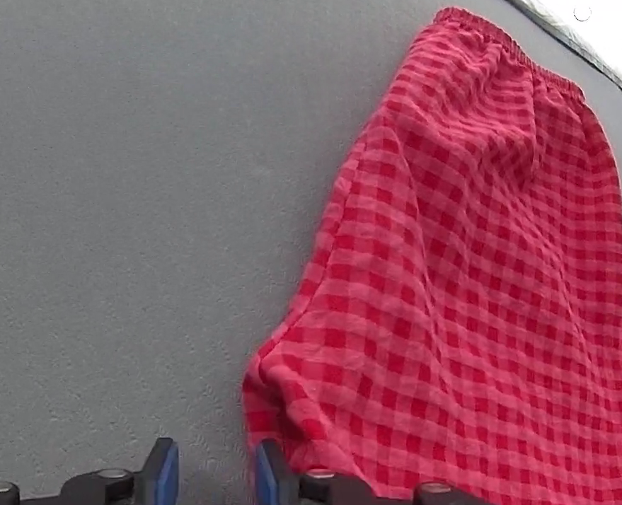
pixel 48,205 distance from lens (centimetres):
18.9
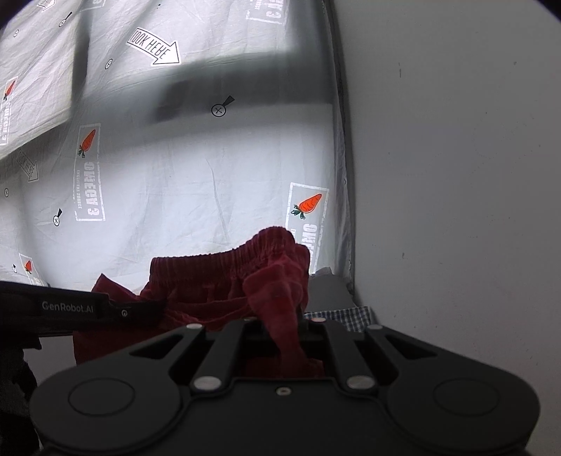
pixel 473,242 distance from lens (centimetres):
17.4
